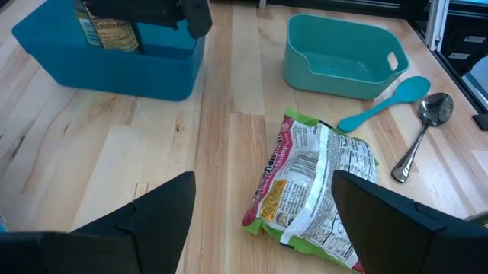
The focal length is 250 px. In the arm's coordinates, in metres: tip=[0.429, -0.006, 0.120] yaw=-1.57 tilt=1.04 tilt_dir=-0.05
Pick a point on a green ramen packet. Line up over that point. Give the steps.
Green ramen packet: at (316, 191)
Where the gripper would land: (245, 258)
Gap right in the image ≈ 0.055 m
Gap up in the image ≈ 0.042 m
Image right, in the arm's axes = (cos(yaw), sin(yaw)) = (cos(-1.57), sin(-1.57)) = (0.001, -1.000)
Image up, in the arm's axes = (-sin(yaw), cos(yaw)) = (1.000, 0.001)
Move = gap right · image right + gap up · image up = 0.055 · (0.001, -1.000) + 0.042 · (1.000, 0.001) = (0.042, -0.055) m
Goal = tip + move = (0.429, -0.006) + (0.042, -0.055) = (0.471, -0.061) m
Length of the move = √(0.042² + (-0.055)²) = 0.069 m
Already lined up (within 0.02 m)? 0.069 ≥ 0.02, so no
